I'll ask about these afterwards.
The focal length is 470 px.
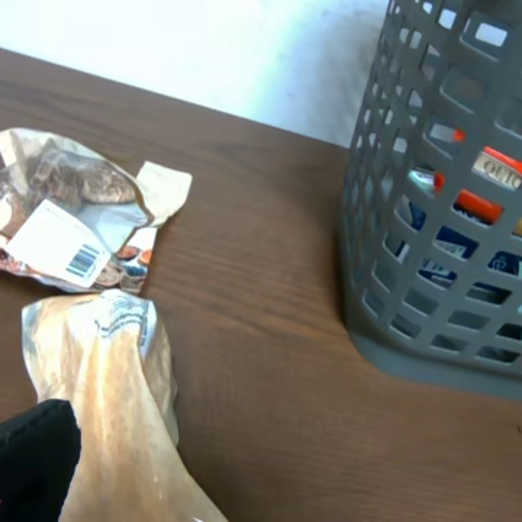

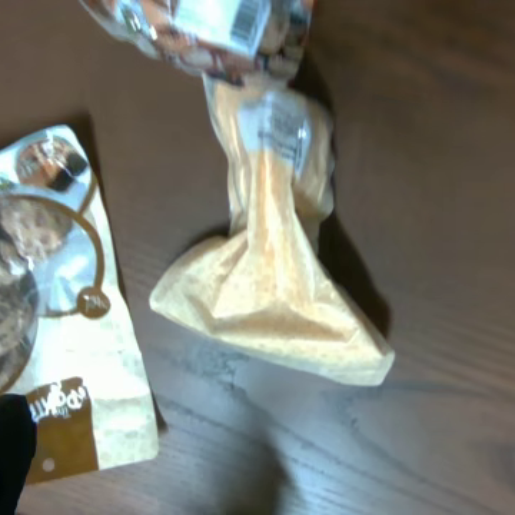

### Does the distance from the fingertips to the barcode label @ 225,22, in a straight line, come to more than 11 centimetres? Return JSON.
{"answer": true}

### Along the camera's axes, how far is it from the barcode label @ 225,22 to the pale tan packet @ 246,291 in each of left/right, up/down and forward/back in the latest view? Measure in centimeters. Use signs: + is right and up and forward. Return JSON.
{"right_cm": 1.2, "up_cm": -15.2, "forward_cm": 1.3}

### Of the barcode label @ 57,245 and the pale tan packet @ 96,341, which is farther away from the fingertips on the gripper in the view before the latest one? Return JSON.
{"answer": "barcode label"}

